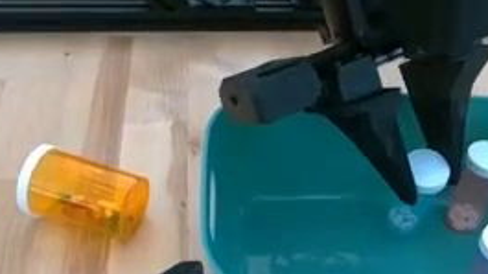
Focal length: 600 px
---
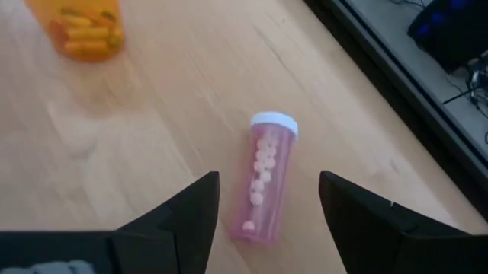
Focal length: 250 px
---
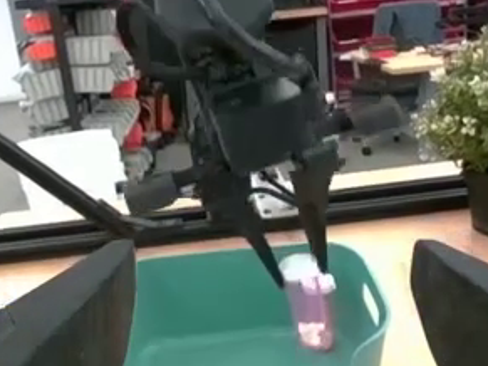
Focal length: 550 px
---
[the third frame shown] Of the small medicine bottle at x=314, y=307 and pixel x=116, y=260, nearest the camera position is pixel x=116, y=260.
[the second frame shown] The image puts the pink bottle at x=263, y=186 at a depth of 135 mm.
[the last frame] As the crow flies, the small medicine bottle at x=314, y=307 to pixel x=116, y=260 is 358 mm.
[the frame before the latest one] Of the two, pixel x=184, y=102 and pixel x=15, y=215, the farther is pixel x=184, y=102.
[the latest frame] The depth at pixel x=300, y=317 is 441 mm.
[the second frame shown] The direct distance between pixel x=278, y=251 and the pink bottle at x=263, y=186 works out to 33 mm.
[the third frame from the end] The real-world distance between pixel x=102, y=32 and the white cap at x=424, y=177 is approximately 339 mm.
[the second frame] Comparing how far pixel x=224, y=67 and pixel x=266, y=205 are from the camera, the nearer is pixel x=266, y=205.
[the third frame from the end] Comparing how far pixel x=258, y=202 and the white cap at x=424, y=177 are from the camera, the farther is pixel x=258, y=202.
